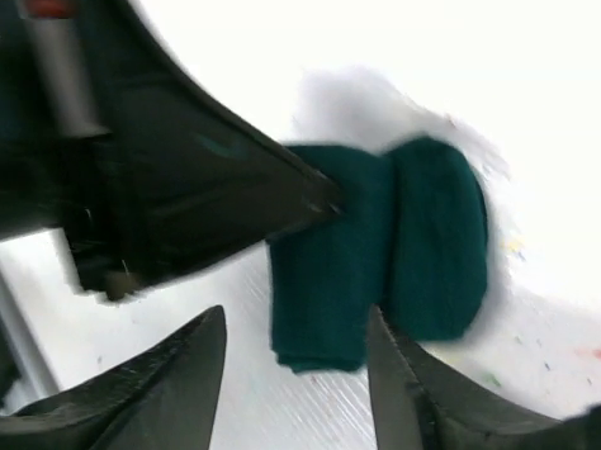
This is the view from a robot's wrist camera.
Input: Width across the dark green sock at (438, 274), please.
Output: 3.5cm
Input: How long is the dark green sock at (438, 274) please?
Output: 7.9cm
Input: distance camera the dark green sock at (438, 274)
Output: 19.2cm
